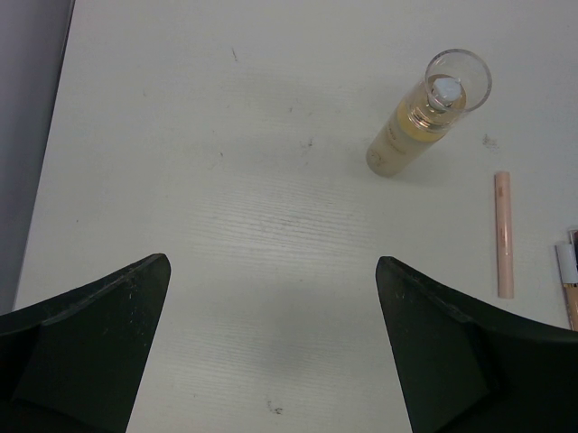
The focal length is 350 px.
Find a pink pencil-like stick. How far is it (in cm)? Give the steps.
Pixel: (502, 178)
Edge pixels: (502, 171), (506, 298)
Size in pixels = sqrt((506 - 502)**2 + (298 - 171)**2) = 127 px
Actual size ~ 13.0 cm
Distance = focal length * actual size / size in pixels = 350 * 13.0 / 127 = 35.8 cm
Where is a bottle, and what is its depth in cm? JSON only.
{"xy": [454, 87], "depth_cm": 22.0}
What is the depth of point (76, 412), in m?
0.09
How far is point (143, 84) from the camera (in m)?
0.39
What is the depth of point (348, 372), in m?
0.35
